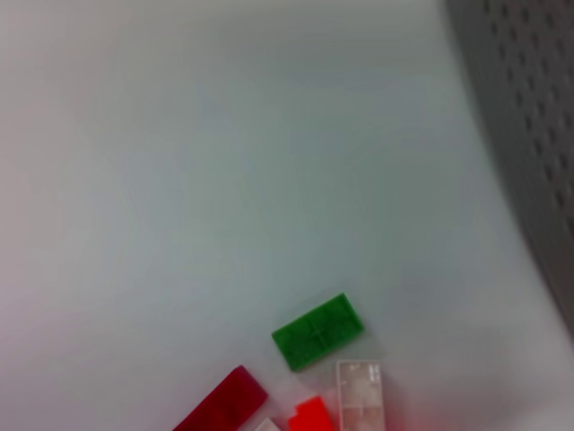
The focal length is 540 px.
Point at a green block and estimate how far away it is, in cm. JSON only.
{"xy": [329, 325], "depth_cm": 20.8}
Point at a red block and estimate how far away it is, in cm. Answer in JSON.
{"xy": [238, 397], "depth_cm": 19.7}
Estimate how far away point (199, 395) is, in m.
0.202
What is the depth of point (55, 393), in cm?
20.0
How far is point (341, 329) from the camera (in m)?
0.208
